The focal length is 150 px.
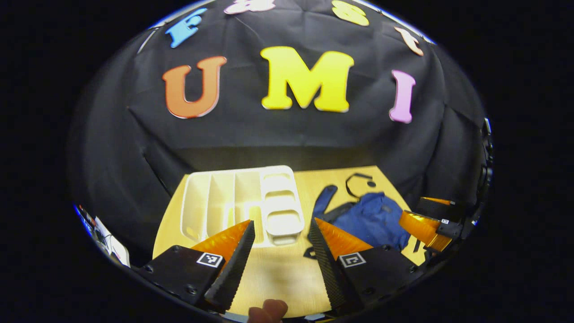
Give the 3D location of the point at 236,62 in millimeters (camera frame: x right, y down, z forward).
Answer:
(-179, -416, 366)

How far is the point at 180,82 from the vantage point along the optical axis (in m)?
0.367

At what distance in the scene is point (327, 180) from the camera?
64.8 centimetres

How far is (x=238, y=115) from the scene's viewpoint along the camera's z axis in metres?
0.504

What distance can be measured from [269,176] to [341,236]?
0.346 metres

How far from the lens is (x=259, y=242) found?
39.6 centimetres

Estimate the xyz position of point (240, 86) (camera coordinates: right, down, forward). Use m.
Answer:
(-0.169, -0.318, 0.432)

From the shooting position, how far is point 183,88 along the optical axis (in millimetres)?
386

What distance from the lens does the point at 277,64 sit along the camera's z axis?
0.386 metres

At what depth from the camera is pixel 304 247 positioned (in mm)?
382

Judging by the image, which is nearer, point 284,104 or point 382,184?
point 284,104

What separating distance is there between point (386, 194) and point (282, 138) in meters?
0.572

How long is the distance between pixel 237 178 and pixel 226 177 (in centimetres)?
3.9

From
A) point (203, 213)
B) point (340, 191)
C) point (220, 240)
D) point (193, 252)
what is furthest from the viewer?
point (340, 191)

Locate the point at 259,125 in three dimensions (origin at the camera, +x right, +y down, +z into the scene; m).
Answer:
(-0.107, -0.169, 0.539)

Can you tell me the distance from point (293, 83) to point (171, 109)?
1.743 feet

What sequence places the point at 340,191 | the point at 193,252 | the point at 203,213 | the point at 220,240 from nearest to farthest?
1. the point at 193,252
2. the point at 220,240
3. the point at 203,213
4. the point at 340,191

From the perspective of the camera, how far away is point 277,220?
1.117 ft

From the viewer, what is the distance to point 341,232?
0.117 meters

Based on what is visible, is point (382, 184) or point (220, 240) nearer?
point (220, 240)

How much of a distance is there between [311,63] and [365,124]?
37.3 cm

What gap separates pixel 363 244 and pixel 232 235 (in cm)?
11.9

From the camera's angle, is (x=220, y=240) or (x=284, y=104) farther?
(x=284, y=104)
